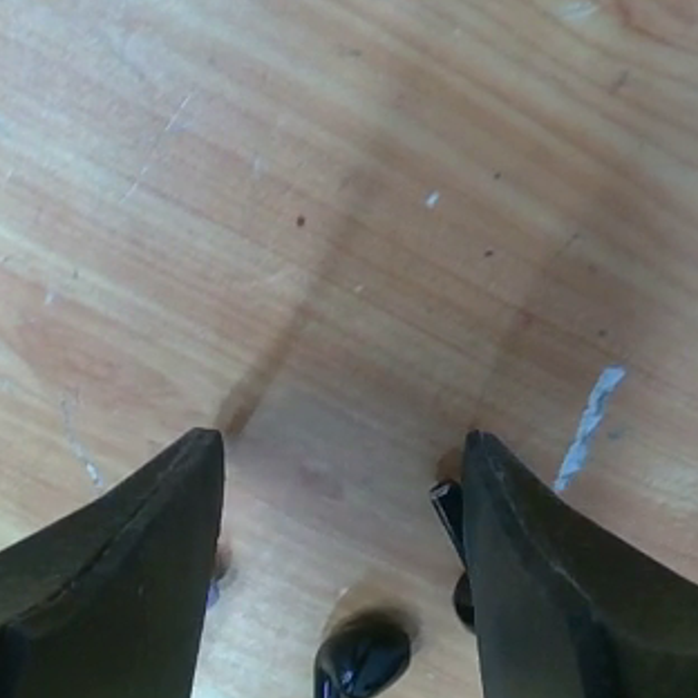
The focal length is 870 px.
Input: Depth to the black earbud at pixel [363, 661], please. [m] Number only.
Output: 0.166
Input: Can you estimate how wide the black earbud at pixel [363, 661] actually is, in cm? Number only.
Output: 1.5
